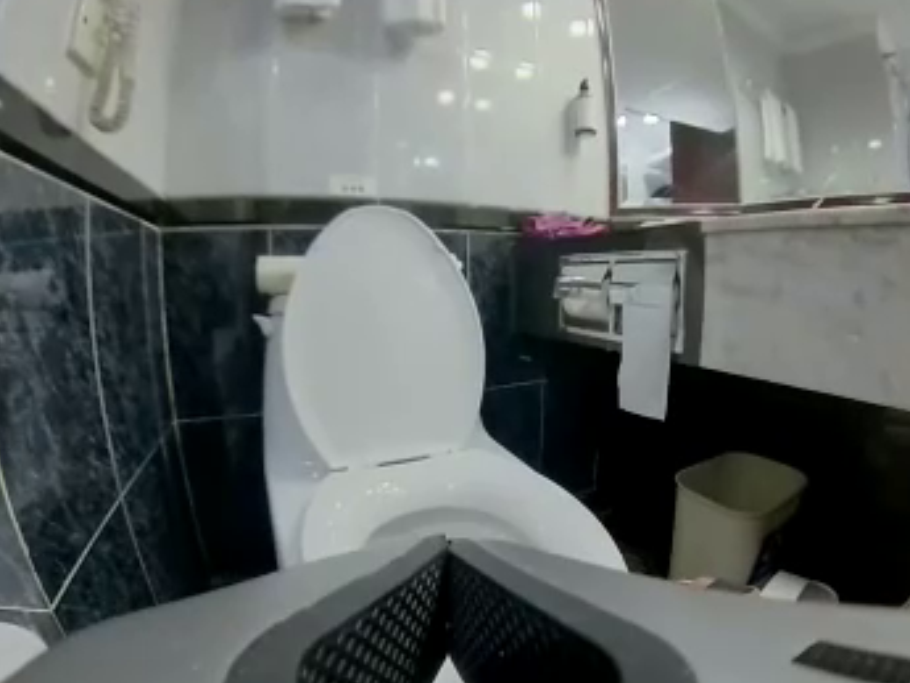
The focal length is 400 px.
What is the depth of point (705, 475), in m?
0.79
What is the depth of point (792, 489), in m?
0.68
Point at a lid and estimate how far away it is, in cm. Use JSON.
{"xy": [381, 317], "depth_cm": 68.8}
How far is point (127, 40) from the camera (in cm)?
33.7
